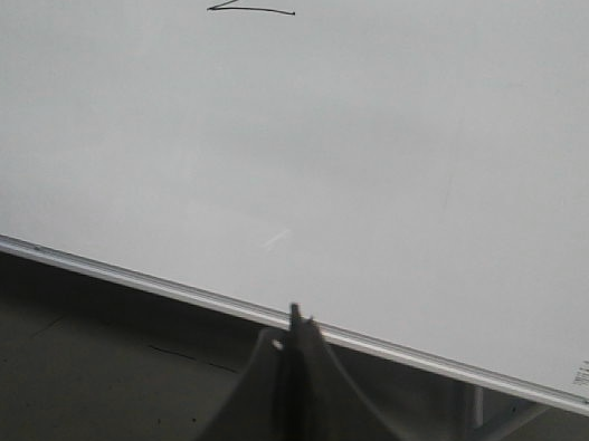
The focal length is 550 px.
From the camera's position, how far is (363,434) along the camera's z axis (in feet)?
0.24

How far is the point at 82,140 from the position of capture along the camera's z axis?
18.77 inches

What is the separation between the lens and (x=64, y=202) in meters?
0.50

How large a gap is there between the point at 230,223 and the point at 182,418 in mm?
778

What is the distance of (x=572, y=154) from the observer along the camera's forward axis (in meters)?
0.42

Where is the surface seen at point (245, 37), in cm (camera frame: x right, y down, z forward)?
(-3.8, -14.0, 42.1)

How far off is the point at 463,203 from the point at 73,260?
36.1 cm

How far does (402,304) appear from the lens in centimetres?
48.8

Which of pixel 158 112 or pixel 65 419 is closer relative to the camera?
pixel 158 112

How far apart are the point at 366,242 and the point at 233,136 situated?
0.14 meters

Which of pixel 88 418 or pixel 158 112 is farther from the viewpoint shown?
pixel 88 418

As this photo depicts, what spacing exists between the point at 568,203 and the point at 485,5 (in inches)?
6.43

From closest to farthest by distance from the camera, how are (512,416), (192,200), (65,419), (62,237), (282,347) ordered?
(282,347) < (192,200) < (62,237) < (512,416) < (65,419)

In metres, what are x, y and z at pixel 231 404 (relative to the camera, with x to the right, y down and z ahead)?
(-0.009, 0.028, 0.082)

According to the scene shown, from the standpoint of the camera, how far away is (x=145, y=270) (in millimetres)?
519

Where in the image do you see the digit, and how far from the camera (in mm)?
(254, 9), 412 mm

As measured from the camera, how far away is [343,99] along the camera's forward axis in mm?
427

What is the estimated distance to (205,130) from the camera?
0.45 metres
